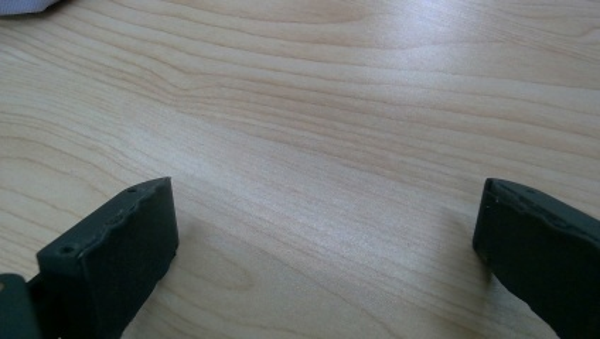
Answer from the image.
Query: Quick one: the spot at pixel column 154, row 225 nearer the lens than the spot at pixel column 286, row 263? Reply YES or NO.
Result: YES
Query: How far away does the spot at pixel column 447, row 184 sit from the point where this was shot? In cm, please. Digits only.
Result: 10.6
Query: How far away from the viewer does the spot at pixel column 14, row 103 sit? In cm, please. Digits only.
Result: 12.2
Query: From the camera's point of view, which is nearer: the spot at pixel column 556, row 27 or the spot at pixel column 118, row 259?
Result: spot at pixel column 118, row 259
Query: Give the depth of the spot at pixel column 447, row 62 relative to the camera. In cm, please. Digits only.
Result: 13.2
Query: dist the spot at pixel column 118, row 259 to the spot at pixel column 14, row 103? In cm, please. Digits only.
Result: 10.8
